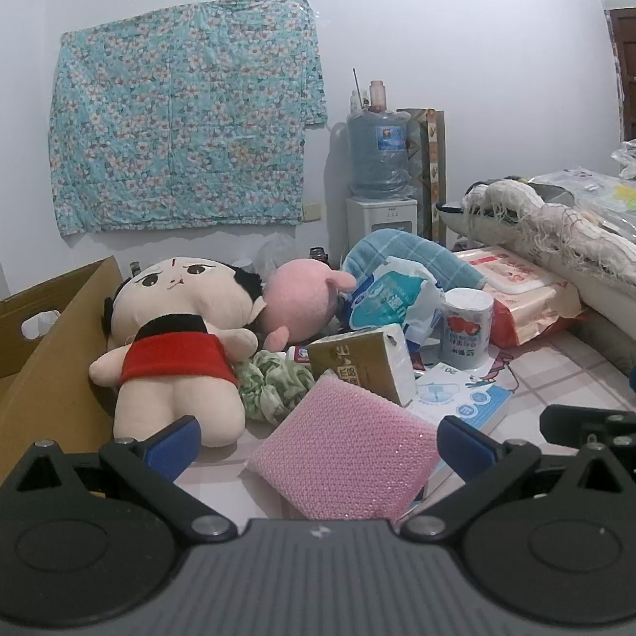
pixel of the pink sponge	346,460
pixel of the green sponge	Not in view
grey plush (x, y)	Grey plush not visible
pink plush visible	Yes
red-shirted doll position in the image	179,343
